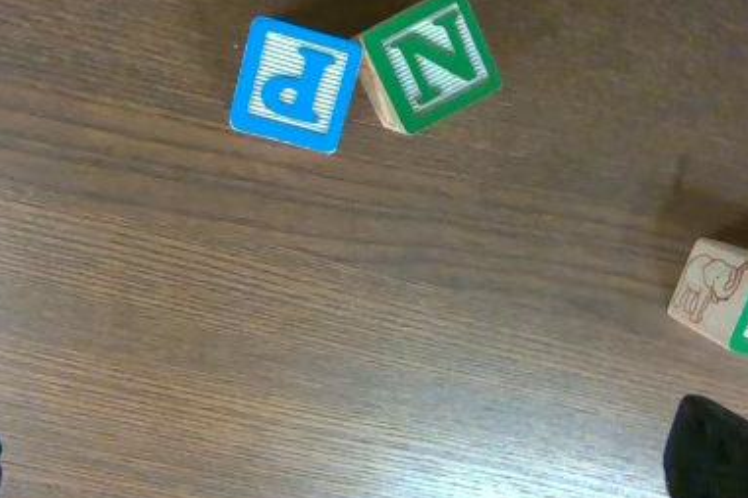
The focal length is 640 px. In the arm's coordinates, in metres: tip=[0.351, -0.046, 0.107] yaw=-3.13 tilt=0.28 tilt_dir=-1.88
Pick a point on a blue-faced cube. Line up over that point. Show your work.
Blue-faced cube: at (301, 63)
Where the gripper would land: (278, 259)
Gap right in the picture ≈ 0.005 m
Gap up in the picture ≈ 0.061 m
Picture right, in the arm's axes = (cos(yaw), sin(yaw)) = (cos(-3.13), sin(-3.13)) = (-1.000, -0.012)
Picture up, in the arm's axes = (-sin(yaw), cos(yaw)) = (0.012, -1.000)
Move = gap right × picture right + gap up × picture up = 0.005 × (-1.000, -0.012) + 0.061 × (0.012, -1.000) = (-0.004, -0.061) m
New position = tip + move = (0.351, -0.046) + (-0.004, -0.061) = (0.347, -0.107) m
Distance to move = √((-0.004)² + (-0.061)²) = 0.061 m
Lined up before the move (within 0.02 m)? 0.061 ≥ 0.02, so no
